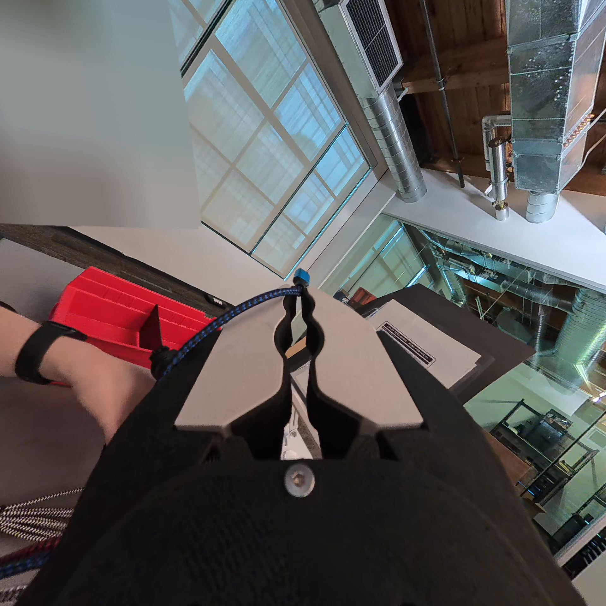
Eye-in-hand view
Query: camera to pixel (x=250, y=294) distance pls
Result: approximately 3614 millimetres
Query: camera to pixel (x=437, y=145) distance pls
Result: approximately 3389 millimetres
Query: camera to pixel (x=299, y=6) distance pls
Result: approximately 2295 millimetres
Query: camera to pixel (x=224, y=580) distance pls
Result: approximately 39 millimetres
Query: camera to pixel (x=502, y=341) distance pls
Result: approximately 509 millimetres
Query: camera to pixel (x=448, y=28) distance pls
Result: approximately 2188 millimetres
